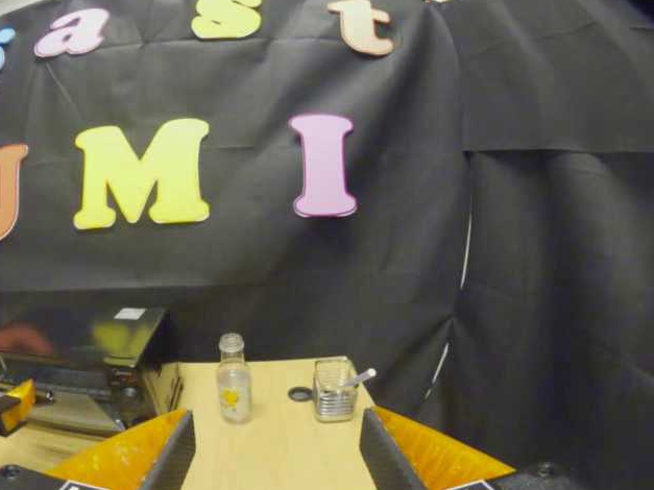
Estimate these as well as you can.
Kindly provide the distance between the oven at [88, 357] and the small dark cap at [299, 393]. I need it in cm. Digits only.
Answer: 39.7
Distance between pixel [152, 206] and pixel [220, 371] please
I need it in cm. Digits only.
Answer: 51.3
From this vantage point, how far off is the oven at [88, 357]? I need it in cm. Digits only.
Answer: 36.5
